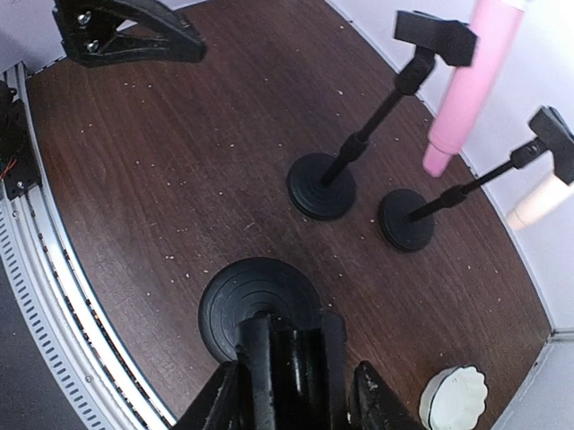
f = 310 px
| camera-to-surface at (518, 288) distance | 52.7 centimeters |
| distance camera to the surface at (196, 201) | 42.2 centimeters |
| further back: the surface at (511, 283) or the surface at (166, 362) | the surface at (511, 283) |
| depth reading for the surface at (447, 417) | 40.0 centimeters |
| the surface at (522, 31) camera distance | 35.3 centimeters |
